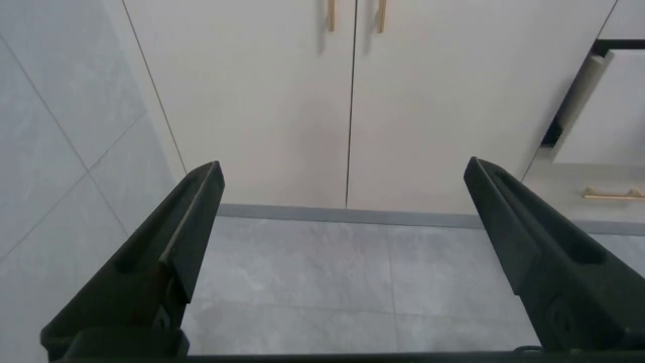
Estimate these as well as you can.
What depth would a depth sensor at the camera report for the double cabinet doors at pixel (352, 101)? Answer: 65.3 cm.
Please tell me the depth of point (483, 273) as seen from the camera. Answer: 85.0 cm.
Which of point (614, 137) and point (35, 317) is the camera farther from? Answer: Point (614, 137).
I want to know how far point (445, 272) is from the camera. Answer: 85.4 cm.
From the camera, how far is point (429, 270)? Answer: 86.1 cm.
